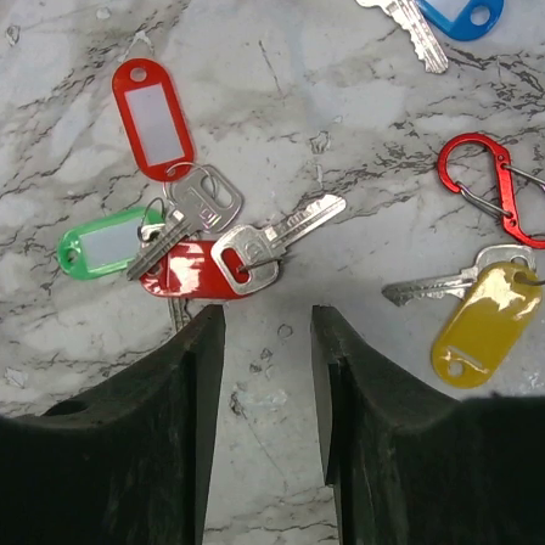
How much more must the gripper move forward for its fingers to be level with the red clip @ (510, 217)? Use inches. Roughly 1.2 in ahead of the tips.
How far am I from the silver key @ (455, 284), measured at the fingertips? Use inches. The gap is 2.7 in.
How far is the yellow-tagged key @ (499, 307) beyond where the jaws currently end, along the gripper axis? Use inches. Roughly 0.4 in ahead of the tips.
What left-right shift would put the TCP in line with the red clip @ (510, 217)? Use inches. 3.2 in to the right, roughly.
Gripper pointing at the red tag @ (145, 94) with under 1.1 in of offset from its axis? True or false? False.
gripper pushed 1.4 in where it points... still short of the red tag @ (145, 94)? True or false? True.
